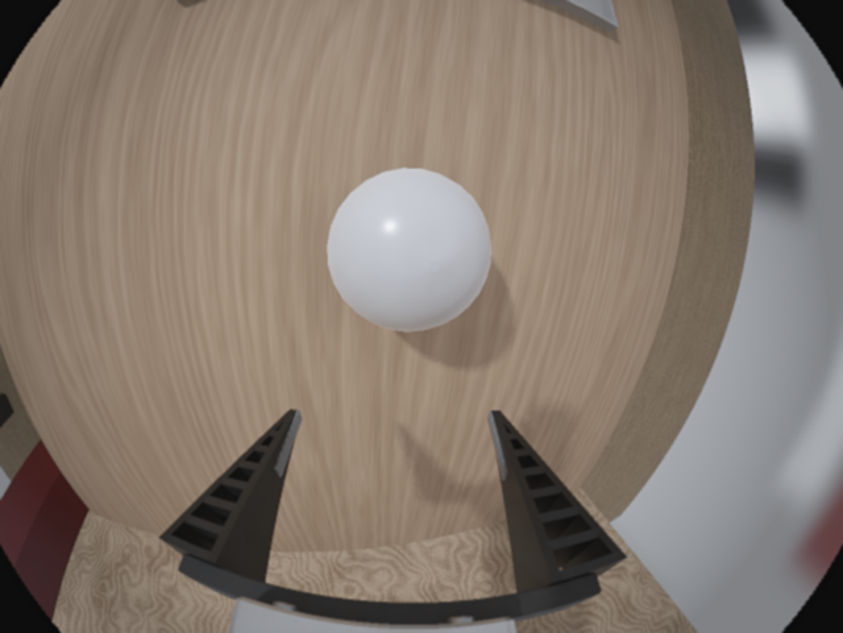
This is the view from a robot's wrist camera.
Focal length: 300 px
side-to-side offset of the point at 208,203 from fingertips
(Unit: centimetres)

left 9.8 centimetres

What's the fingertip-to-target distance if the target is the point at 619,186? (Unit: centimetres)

approx. 23.0 centimetres

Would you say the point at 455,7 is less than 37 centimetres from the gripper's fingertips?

yes

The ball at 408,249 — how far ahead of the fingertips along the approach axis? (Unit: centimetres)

approx. 1.3 centimetres

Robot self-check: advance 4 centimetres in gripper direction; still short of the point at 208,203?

yes

